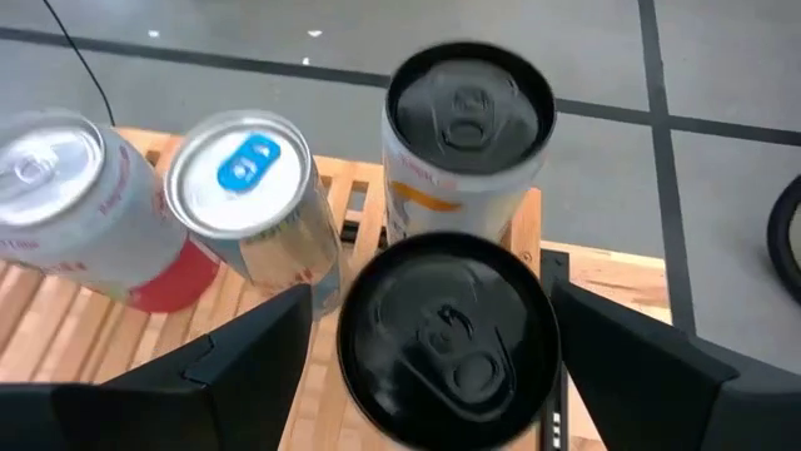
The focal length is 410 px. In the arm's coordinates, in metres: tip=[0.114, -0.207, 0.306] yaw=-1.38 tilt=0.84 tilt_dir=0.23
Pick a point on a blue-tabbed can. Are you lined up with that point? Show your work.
Blue-tabbed can: at (257, 193)
Spot straight below the gripper: (436, 296)
Error right in the image ≈ -0.059 m
Error up in the image ≈ 0.041 m
Image right, in the arm's axes = (cos(yaw), sin(yaw)) = (cos(-1.38), sin(-1.38)) = (0.190, -0.982)
Image up, in the arm's axes = (-sin(yaw), cos(yaw)) = (0.982, 0.190)
Move = error right × image right + error up × image up = -0.059 × (0.190, -0.982) + 0.041 × (0.982, 0.190) = (0.029, 0.066) m
Target = tip + move = (0.114, -0.207) + (0.029, 0.066) = (0.143, -0.141) m
Distance to move = √(0.029² + 0.066²) = 0.072 m
Lined up (within 0.02 m)? 0.072 ≥ 0.02, so no
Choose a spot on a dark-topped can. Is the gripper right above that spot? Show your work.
Dark-topped can: at (447, 338)
Spot straight below the gripper: (436, 296)
Error right in the image ≈ 0.003 m
Error up in the image ≈ -0.012 m
Image right, in the arm's axes = (cos(yaw), sin(yaw)) = (cos(-1.38), sin(-1.38)) = (0.190, -0.982)
Image up, in the arm's axes = (-sin(yaw), cos(yaw)) = (0.982, 0.190)
Move = error right × image right + error up × image up = 0.003 × (0.190, -0.982) + (-0.012) × (0.982, 0.190) = (-0.011, -0.005) m
Target = tip + move = (0.114, -0.207) + (-0.011, -0.005) = (0.103, -0.212) m
Distance to move = √((-0.011)² + (-0.005)²) = 0.012 m
Lined up (within 0.02 m)? 0.012 < 0.02, so yes
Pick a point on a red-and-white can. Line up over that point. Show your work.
Red-and-white can: at (63, 207)
Spot straight below the gripper: (436, 296)
Error right in the image ≈ -0.140 m
Error up in the image ≈ 0.042 m
Image right, in the arm's axes = (cos(yaw), sin(yaw)) = (cos(-1.38), sin(-1.38)) = (0.190, -0.982)
Image up, in the arm's axes = (-sin(yaw), cos(yaw)) = (0.982, 0.190)
Move = error right × image right + error up × image up = -0.140 × (0.190, -0.982) + 0.042 × (0.982, 0.190) = (0.015, 0.145) m
Target = tip + move = (0.114, -0.207) + (0.015, 0.145) = (0.129, -0.062) m
Distance to move = √(0.015² + 0.145²) = 0.146 m
Already lined up (within 0.02 m)? 0.146 ≥ 0.02, so no
